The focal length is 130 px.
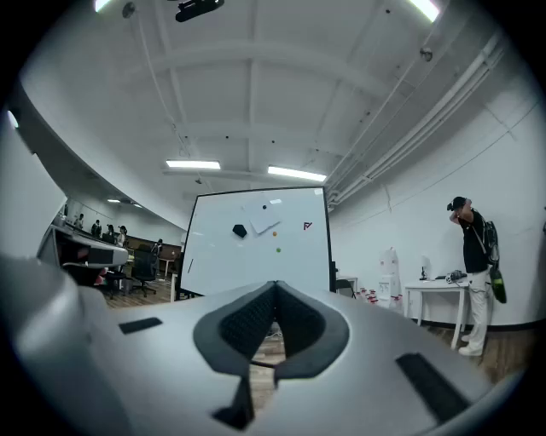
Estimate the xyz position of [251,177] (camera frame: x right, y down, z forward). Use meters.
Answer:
(-0.746, -1.255, 3.894)

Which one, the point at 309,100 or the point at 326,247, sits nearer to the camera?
the point at 326,247

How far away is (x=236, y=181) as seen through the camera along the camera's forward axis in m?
4.149

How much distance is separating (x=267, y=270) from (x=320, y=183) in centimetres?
327.0

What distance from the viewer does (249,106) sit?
82.99 inches

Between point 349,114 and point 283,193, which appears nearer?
point 283,193

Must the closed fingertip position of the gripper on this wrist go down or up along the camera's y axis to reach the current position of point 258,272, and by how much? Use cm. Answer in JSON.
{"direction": "down", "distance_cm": 33.4}

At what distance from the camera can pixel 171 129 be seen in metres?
2.317

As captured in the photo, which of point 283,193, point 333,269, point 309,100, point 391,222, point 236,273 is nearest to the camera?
point 333,269

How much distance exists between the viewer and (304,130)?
2.590m

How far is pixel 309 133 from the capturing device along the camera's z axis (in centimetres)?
263.0

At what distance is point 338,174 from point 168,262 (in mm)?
6997

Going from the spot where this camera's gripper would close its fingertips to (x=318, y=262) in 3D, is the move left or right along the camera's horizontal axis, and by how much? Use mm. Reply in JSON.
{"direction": "right", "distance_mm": 297}

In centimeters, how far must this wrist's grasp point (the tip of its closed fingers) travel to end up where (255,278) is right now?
84.0

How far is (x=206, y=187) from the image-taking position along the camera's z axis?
425.1 centimetres

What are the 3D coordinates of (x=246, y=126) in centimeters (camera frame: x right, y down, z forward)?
(-65.4, -206.1, 252.2)

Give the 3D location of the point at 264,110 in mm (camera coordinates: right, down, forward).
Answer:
(-228, -2203, 2191)

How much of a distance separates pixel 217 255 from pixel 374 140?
131.53 inches

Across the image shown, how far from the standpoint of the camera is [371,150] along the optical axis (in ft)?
7.956

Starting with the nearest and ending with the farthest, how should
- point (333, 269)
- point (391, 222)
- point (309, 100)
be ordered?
1. point (333, 269)
2. point (309, 100)
3. point (391, 222)

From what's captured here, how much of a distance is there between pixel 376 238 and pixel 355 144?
2.092 meters

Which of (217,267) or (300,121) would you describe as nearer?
(217,267)

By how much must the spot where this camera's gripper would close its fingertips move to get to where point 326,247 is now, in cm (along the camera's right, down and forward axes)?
(35.7, 15.1, 73.3)

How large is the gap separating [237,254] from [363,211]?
3389 millimetres

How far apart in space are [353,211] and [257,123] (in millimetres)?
3423

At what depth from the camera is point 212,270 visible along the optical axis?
92.0 cm

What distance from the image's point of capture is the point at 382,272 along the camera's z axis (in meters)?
1.986
